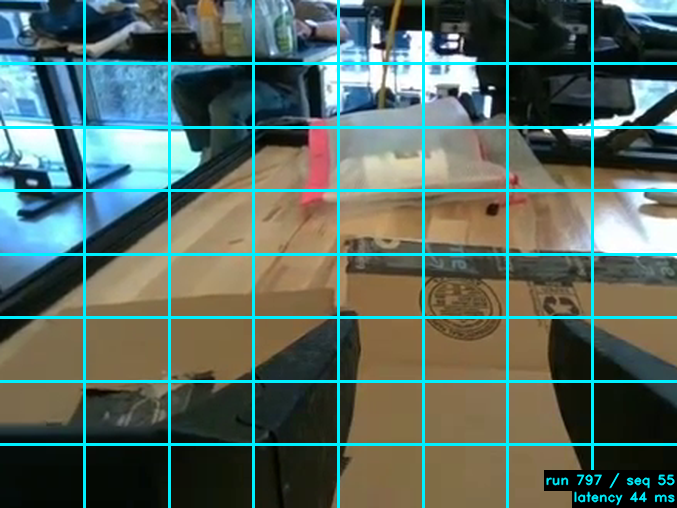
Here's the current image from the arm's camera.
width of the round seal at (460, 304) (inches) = 2
